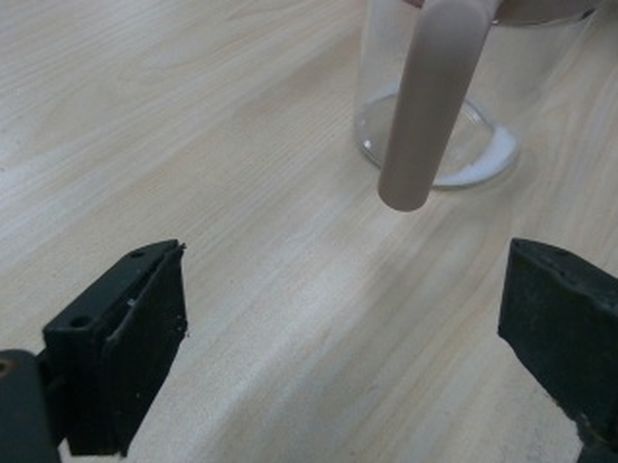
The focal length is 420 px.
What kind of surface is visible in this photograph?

The surface is a light-coloured tabletop with a wood-grain pattern.

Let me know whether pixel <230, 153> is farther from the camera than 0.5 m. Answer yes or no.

no

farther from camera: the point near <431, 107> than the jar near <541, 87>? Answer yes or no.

no

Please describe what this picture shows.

The picture shows a clear container with a taupe handle standing on a pale wood-grain surface, with the two dark jaws of a gripper visible at the left and right edges.

